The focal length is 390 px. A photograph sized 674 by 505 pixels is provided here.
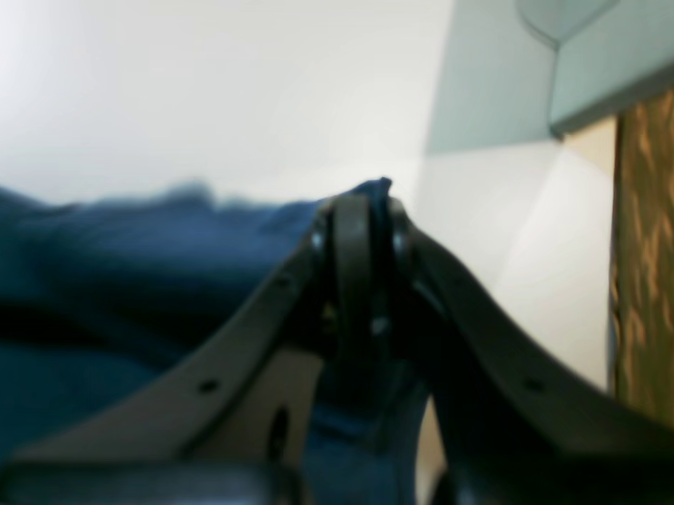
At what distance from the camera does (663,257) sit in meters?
0.388

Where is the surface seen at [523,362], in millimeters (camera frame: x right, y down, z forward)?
(30, 18, 59)

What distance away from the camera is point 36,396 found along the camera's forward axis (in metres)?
0.194

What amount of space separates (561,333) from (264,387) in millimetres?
342

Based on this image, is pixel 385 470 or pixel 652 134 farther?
pixel 652 134

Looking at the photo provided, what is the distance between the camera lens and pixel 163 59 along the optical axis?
25.0 cm

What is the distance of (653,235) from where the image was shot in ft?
1.273

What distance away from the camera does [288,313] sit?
0.256 ft

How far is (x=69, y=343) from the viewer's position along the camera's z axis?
0.200 m

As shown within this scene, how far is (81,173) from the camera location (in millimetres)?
228

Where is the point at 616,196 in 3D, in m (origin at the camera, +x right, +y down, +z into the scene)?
(0.295, -0.060, 0.378)

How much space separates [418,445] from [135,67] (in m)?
0.298

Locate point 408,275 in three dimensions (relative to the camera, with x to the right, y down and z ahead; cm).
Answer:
(1.7, 0.6, 9.0)

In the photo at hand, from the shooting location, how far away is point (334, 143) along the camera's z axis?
281 mm

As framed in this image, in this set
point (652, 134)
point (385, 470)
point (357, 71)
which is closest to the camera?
point (385, 470)

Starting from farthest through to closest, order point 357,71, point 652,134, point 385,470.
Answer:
point 652,134 > point 357,71 > point 385,470

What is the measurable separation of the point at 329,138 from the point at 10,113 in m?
0.179

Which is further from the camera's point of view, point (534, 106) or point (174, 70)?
point (534, 106)

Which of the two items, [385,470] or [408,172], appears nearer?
[385,470]

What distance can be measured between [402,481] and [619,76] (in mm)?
344

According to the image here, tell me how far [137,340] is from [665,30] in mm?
407

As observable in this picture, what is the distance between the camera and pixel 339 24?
0.295 metres

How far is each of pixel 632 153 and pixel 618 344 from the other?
0.212m
